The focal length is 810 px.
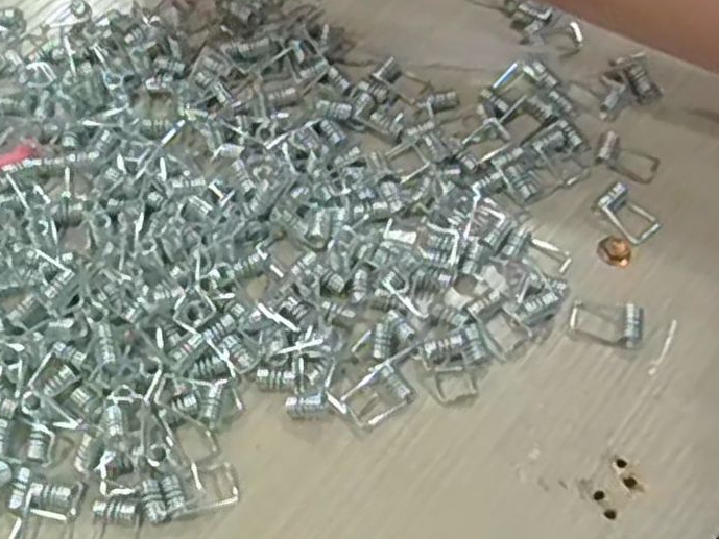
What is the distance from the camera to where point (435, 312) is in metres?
0.282

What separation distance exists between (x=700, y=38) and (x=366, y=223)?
0.121m

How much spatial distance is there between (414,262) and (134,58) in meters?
0.146

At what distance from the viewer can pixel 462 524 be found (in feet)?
0.830

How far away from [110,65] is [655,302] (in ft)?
0.747

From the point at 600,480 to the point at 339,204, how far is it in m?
0.128

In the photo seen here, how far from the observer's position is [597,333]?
0.286 m

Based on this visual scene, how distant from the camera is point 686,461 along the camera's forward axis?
0.267 meters

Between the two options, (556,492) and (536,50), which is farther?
(536,50)

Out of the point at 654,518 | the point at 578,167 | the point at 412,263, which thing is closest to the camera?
the point at 654,518

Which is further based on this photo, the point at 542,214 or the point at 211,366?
the point at 542,214

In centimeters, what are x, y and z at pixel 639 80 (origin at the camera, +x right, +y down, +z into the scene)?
(10.6, -7.3, 33.2)

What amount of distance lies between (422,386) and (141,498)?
0.325ft

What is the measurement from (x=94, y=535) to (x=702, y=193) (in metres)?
0.249

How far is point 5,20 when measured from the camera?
13.39 inches

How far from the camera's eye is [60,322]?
0.884ft

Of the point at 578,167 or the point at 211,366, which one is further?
the point at 578,167

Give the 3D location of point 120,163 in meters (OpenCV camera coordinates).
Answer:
(-0.090, -0.040, 0.297)

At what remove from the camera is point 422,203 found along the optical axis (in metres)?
0.301

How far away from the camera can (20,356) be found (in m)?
0.260

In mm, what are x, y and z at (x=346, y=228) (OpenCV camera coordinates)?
(-5, -15, 293)

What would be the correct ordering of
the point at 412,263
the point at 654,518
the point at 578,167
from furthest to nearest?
the point at 578,167
the point at 412,263
the point at 654,518

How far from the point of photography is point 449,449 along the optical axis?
0.865ft
